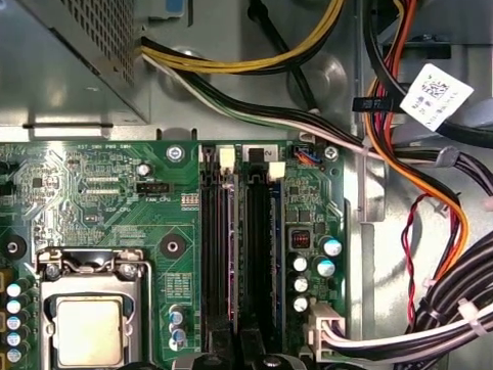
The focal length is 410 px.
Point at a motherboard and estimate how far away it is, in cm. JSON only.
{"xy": [48, 265], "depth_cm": 18.5}
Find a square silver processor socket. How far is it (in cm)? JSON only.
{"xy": [89, 335], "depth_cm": 18.2}
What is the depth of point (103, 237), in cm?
18.8
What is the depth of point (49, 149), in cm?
19.0
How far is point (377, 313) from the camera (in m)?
0.20
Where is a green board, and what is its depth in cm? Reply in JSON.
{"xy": [71, 197], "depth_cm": 18.9}
